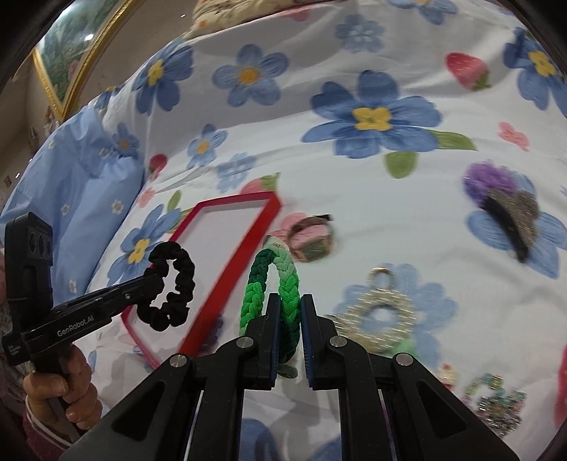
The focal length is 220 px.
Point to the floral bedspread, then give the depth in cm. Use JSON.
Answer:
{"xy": [319, 170], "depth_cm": 33.1}

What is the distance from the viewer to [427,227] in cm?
20.0

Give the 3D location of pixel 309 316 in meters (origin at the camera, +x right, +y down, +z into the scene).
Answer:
(0.010, 0.034, 0.097)

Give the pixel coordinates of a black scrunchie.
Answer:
[173, 287]

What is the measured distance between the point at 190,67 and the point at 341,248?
560mm

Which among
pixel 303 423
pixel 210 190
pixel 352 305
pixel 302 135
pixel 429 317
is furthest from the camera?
pixel 210 190

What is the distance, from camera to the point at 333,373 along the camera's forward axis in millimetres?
64

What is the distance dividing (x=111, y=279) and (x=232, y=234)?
0.401m

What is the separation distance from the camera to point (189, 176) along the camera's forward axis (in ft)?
1.703

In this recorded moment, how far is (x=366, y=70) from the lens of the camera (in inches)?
13.14

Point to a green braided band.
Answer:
(272, 283)

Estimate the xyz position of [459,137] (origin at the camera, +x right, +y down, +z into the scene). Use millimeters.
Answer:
(296, -184, 256)

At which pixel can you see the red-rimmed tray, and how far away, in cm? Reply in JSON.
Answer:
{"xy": [227, 276], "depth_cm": 24.8}

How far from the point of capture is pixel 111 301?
121 mm

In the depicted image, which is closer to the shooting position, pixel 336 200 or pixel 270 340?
pixel 270 340

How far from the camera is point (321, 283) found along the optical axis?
0.217 m

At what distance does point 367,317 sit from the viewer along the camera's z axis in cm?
17.5

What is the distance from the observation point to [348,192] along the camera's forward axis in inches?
11.03

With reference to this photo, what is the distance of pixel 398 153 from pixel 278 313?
0.972 feet

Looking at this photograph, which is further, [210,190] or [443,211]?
[210,190]

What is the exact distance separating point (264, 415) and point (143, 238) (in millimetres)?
504
